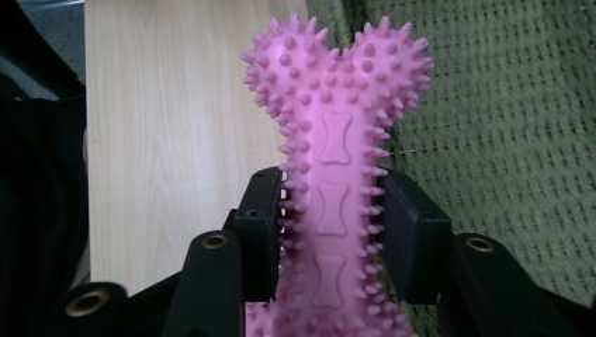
In the depth comparison of the surface at (321, 155) and the surface at (190, 77), the closer one is the surface at (321, 155).
In the depth comparison of the surface at (478, 242) and the surface at (269, 155), the closer one is the surface at (478, 242).
In the depth comparison of the surface at (75, 63) and the surface at (536, 257), the closer one is the surface at (536, 257).
From the surface at (536, 257) to the surface at (478, 242) it is 0.256 m.
Relative to the camera, the surface at (149, 56) sits at a depth of 0.322 m.
The actual distance between the surface at (75, 63) and the surface at (321, 155) is close to 1.366 m.
Between the surface at (149, 56) and the surface at (269, 155), the distance is 0.170 m.
